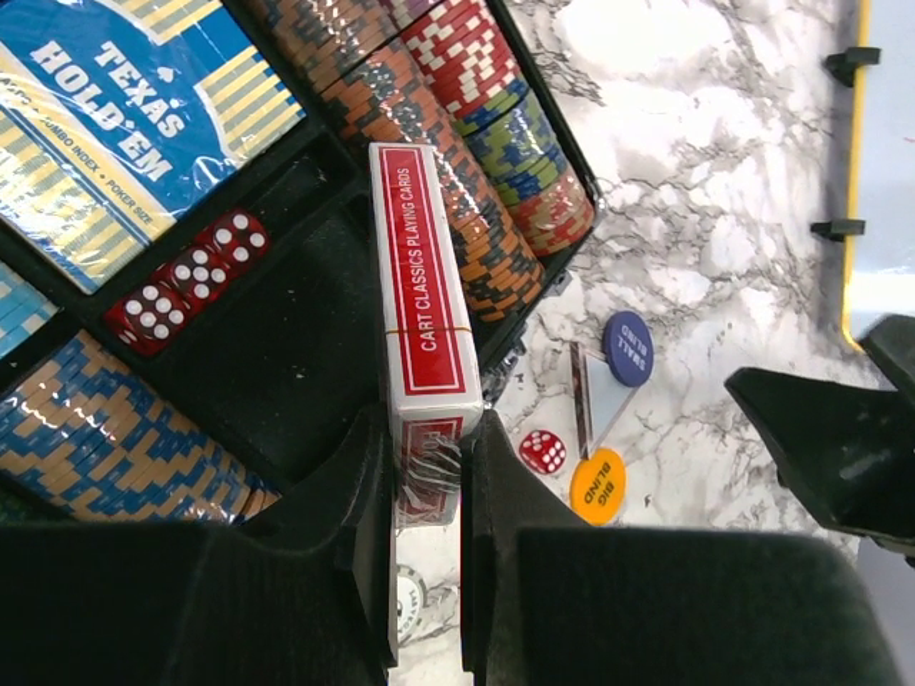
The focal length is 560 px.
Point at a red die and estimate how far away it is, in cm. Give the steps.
Pixel: (150, 315)
Opposite edges: (124, 341), (173, 291)
Size in the image = sqrt((173 - 124)^2 + (341 - 291)^2) = 70 px
Real size: about 2.0 cm
Distance from the camera = focal length * real size / size in the image = 560 * 2.0 / 70 = 16.0 cm
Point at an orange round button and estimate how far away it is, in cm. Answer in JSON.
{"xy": [598, 482], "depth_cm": 34.2}
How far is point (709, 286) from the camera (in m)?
0.413
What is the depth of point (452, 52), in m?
0.209
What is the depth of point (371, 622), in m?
0.084
